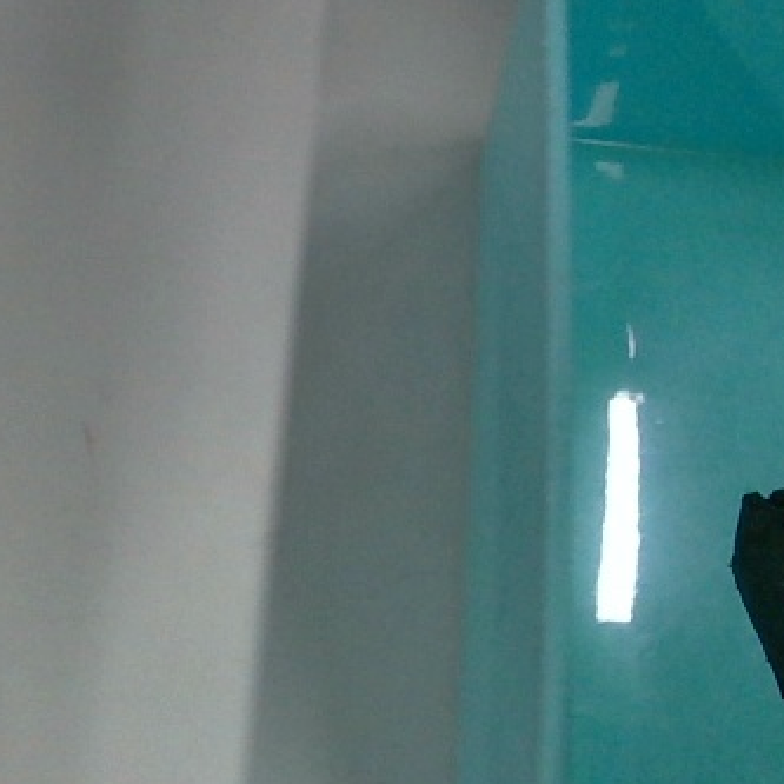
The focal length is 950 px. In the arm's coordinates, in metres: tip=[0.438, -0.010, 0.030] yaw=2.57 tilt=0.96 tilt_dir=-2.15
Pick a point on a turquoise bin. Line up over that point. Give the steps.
Turquoise bin: pixel (742, 260)
Going straight down, the gripper lands at: (321, 649)
Error right in the picture: about 0.112 m
Error up in the picture: about 0.091 m
Picture right, in the arm's axes = (cos(yaw), sin(yaw)) = (cos(2.57), sin(2.57)) = (-0.841, 0.541)
Picture up, in the arm's axes = (-sin(yaw), cos(yaw)) = (-0.541, -0.841)
Move = error right * picture right + error up * picture up = 0.112 * (-0.841, 0.541) + 0.091 * (-0.541, -0.841) = (-0.143, -0.016) m
New position = tip + move = (0.438, -0.010) + (-0.143, -0.016) = (0.295, -0.026) m
Length of the move = sqrt((-0.143)^2 + (-0.016)^2) = 0.144 m
Lined up before the move (within 0.02 m)? 0.144 >= 0.02, so no
